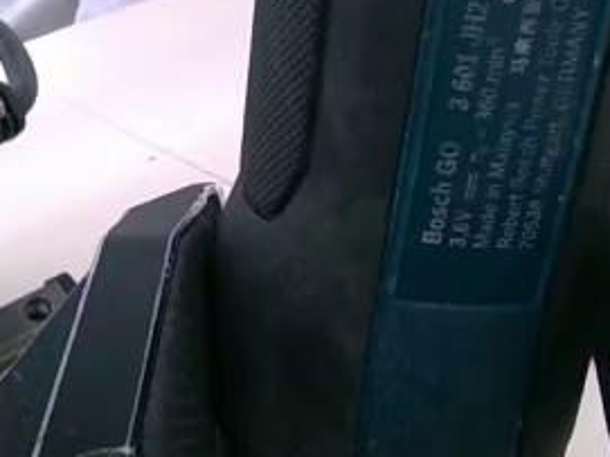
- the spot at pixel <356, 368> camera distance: 3.1 inches
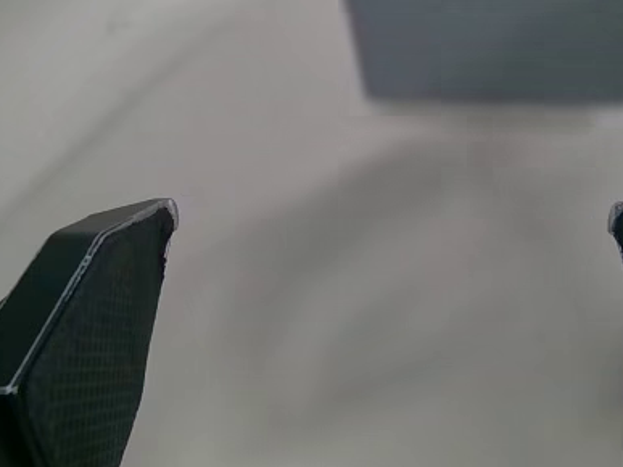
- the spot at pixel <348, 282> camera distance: 7.1 inches
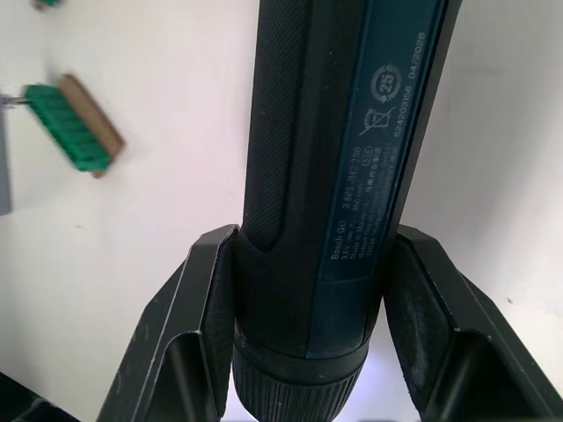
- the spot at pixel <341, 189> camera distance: 2.5 inches
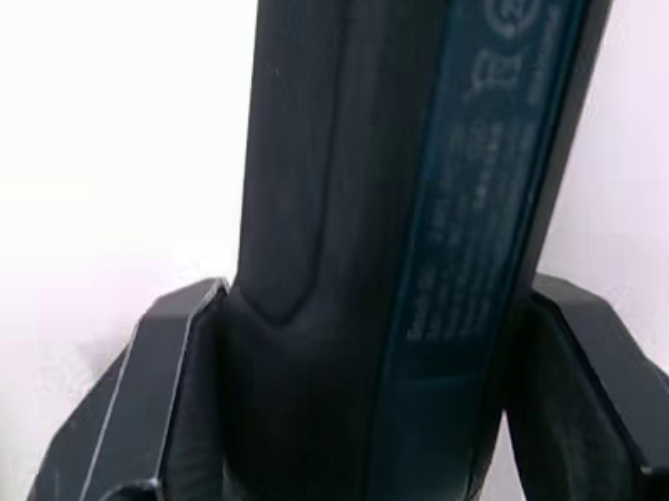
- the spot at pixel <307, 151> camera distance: 2.5 inches
